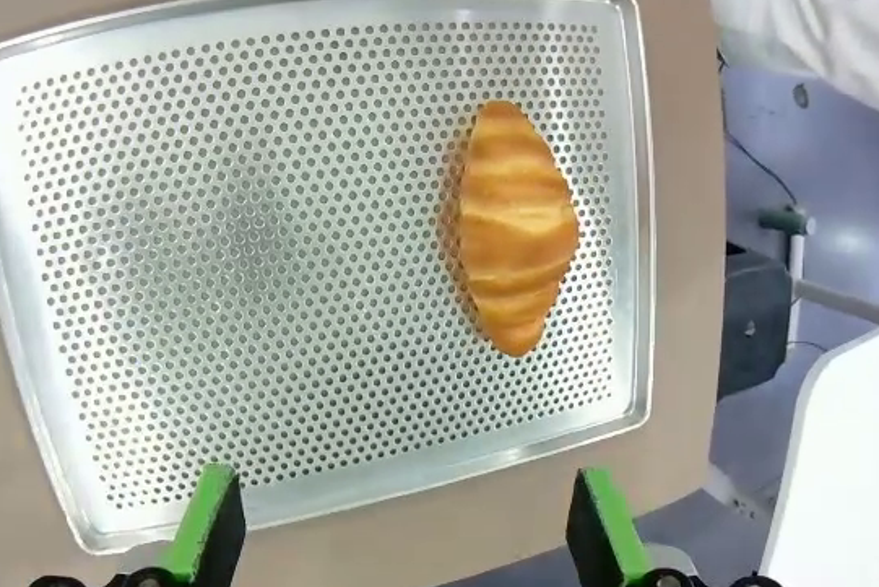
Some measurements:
1. the golden croissant at <510, 226> broader than 10 cm
(Y/N)
N
2. Tell me the actual length of the golden croissant at <510, 226>.
14.1 cm end to end.
3. What is the distance between the golden croissant at <510, 226> and the perforated metal tray at <212, 238>, measured point to point?
They're about 15.9 cm apart.
4. What's the depth to the golden croissant at <510, 226>?
The camera is 30.0 cm from the golden croissant at <510, 226>.
